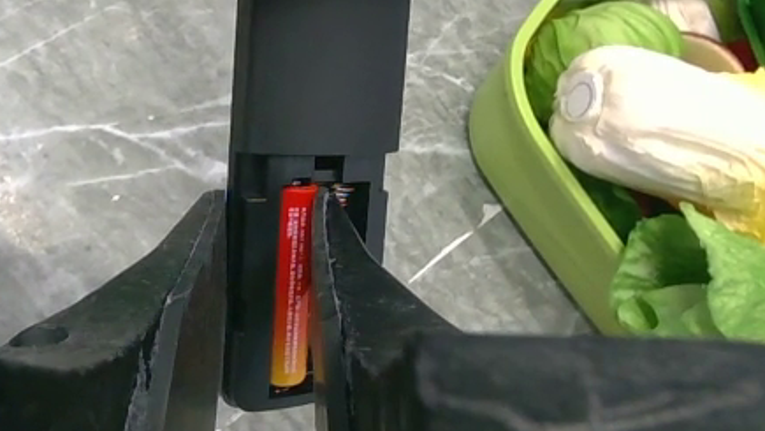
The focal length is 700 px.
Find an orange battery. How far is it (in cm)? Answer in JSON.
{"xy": [298, 197], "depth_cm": 13.9}
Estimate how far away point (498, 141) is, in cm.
42.7
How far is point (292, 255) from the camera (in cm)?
14.0
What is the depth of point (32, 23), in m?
0.37
